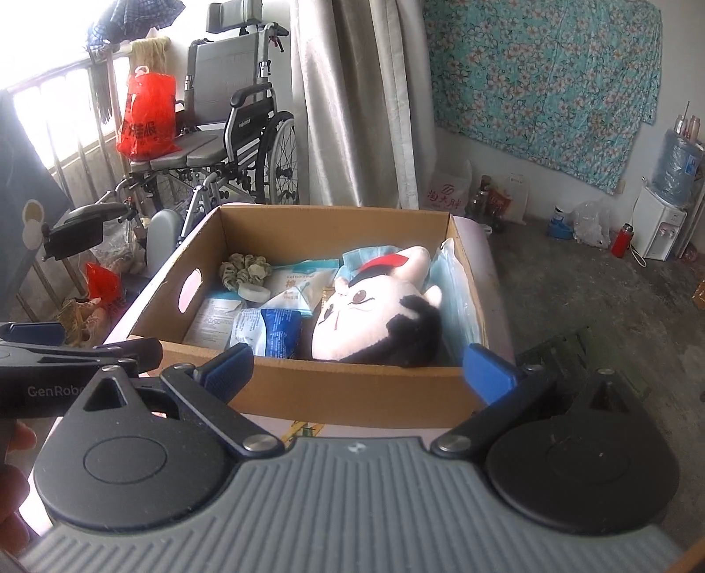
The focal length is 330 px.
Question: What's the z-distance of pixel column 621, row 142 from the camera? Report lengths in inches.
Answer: I'd say 47.1 in.

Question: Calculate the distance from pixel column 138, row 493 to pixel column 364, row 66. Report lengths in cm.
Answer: The distance is about 95.7 cm.

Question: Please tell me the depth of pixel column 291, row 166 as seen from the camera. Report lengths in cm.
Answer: That's 139.0 cm.

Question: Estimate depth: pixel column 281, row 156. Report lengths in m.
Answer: Somewhere near 1.242 m.

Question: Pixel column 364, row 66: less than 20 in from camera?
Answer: No.

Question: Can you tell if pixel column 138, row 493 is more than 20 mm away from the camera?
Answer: Yes.

